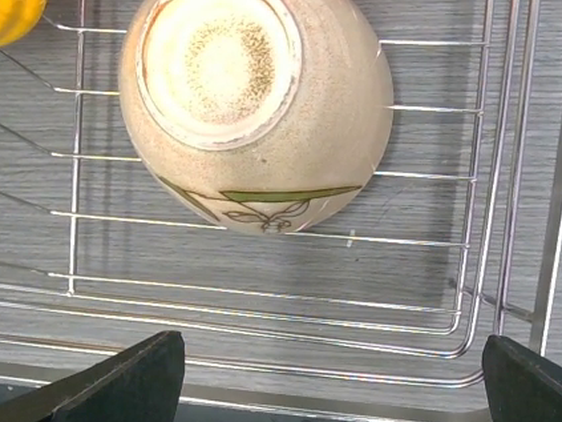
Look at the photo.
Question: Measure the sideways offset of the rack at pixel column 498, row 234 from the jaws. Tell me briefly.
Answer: Roughly 3.2 in right for the rack at pixel column 498, row 234.

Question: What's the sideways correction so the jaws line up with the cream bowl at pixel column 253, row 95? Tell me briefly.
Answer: 1.1 in left or so.

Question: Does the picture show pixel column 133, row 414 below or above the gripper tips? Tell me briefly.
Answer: In the picture, pixel column 133, row 414 is below the gripper tips.

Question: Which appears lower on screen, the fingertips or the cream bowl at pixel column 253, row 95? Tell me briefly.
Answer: In the picture, the fingertips appear lower than the cream bowl at pixel column 253, row 95.

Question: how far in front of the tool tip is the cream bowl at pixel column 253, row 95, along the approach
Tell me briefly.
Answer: About 3.2 in along the axis.

